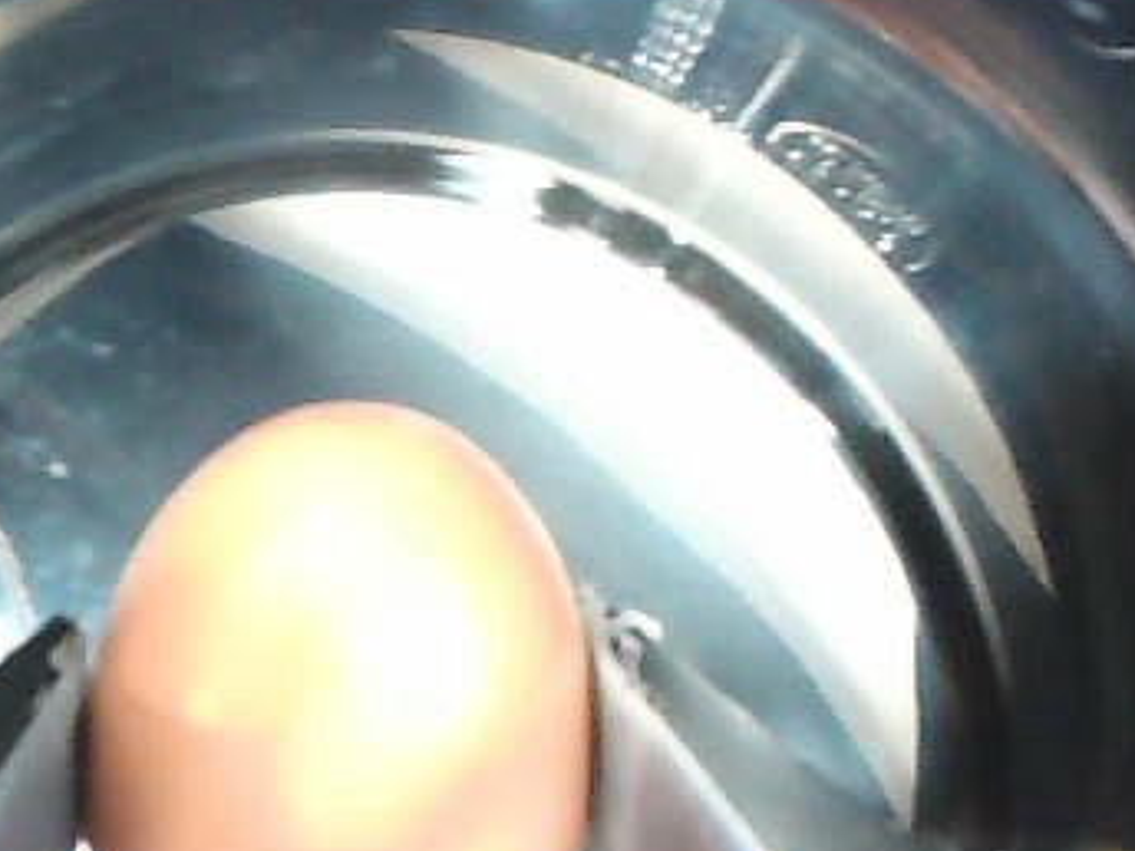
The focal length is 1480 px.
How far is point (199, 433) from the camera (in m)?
0.174
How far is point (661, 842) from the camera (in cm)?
11.1
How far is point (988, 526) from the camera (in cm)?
15.8
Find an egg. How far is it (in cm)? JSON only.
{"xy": [341, 760], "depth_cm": 10.4}
